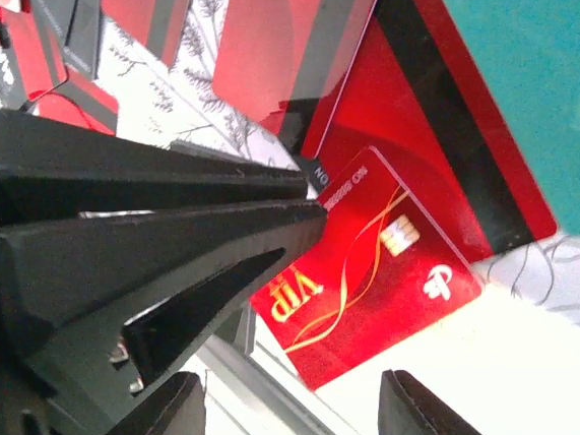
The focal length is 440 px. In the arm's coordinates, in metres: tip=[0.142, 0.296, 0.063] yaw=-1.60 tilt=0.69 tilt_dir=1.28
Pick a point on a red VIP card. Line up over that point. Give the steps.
Red VIP card: pixel (377, 283)
Spot straight below the gripper: (409, 308)
Error right in the image ≈ -0.011 m
Error up in the image ≈ 0.006 m
Image right, in the arm's axes = (cos(yaw), sin(yaw)) = (cos(-1.60), sin(-1.60)) = (-0.029, -1.000)
Image up, in the arm's axes = (-sin(yaw), cos(yaw)) = (1.000, -0.029)
Move = error right * image right + error up * image up = -0.011 * (-0.029, -1.000) + 0.006 * (1.000, -0.029) = (0.006, 0.011) m
New position = tip + move = (0.142, 0.296) + (0.006, 0.011) = (0.148, 0.307) m
Distance to move = sqrt(0.006^2 + 0.011^2) = 0.013 m
Lined up before the move (within 0.02 m)? 0.013 < 0.02, so yes
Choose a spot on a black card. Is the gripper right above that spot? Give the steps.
Black card: pixel (81, 47)
Spot straight below the gripper: (409, 308)
Error right in the image ≈ -0.178 m
Error up in the image ≈ 0.093 m
Image right, in the arm's axes = (cos(yaw), sin(yaw)) = (cos(-1.60), sin(-1.60)) = (-0.029, -1.000)
Image up, in the arm's axes = (-sin(yaw), cos(yaw)) = (1.000, -0.029)
Move = error right * image right + error up * image up = -0.178 * (-0.029, -1.000) + 0.093 * (1.000, -0.029) = (0.098, 0.175) m
New position = tip + move = (0.142, 0.296) + (0.098, 0.175) = (0.240, 0.471) m
Distance to move = sqrt(0.098^2 + 0.175^2) = 0.201 m
Lined up (within 0.02 m)? 0.201 >= 0.02, so no
